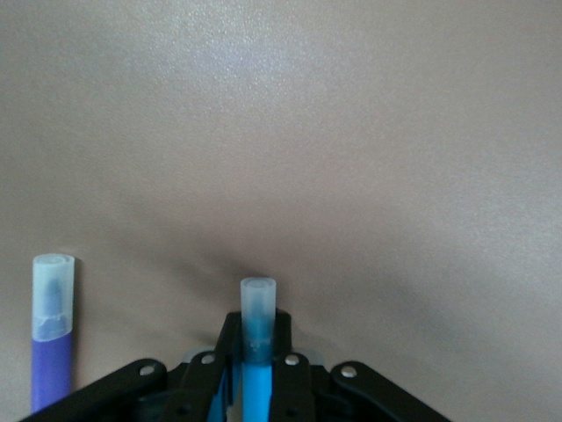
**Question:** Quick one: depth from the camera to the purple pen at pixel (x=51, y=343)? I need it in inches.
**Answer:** Roughly 6 inches.

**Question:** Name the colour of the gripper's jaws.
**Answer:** Black

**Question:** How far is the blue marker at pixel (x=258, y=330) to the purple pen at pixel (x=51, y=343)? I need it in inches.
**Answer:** About 4 inches.

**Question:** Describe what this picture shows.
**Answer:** A black gripper holds a light blue marker with a translucent cap over a plain greyish-beige surface, with a purple marker with a similar cap to the left.

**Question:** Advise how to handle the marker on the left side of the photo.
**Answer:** Grip it gently around its barrel rather than by the cap, so the cap doesn't pull off.

